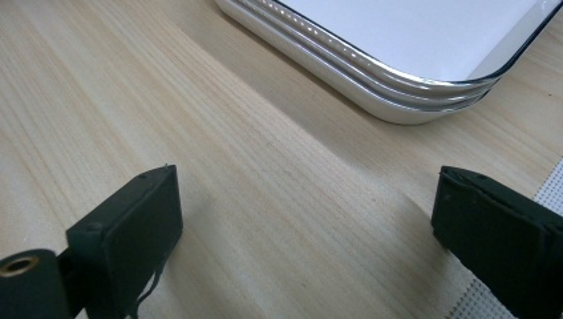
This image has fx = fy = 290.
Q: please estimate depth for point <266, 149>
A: 11.3 cm
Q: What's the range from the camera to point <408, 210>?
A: 10.1 cm
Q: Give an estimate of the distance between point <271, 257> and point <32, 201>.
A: 8.9 cm
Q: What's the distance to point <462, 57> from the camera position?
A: 13.1 cm
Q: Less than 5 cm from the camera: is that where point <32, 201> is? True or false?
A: False
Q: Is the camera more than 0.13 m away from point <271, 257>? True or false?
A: False
